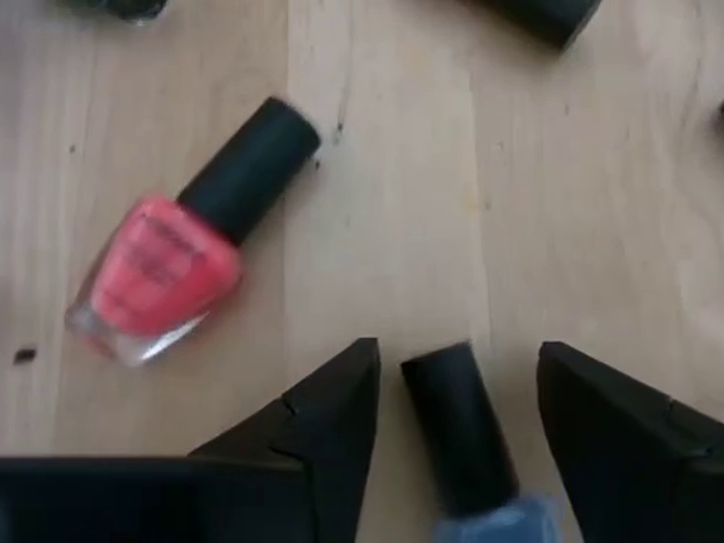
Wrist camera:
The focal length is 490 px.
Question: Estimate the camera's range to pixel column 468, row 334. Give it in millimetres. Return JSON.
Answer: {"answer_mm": 99}

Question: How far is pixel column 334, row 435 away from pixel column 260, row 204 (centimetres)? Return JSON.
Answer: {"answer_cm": 5.0}

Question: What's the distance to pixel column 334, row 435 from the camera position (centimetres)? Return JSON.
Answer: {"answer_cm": 6.9}

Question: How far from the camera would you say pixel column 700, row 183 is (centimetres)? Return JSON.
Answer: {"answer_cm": 9.9}

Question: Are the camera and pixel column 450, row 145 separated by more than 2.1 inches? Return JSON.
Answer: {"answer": true}

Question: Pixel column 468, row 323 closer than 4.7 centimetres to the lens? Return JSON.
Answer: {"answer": false}

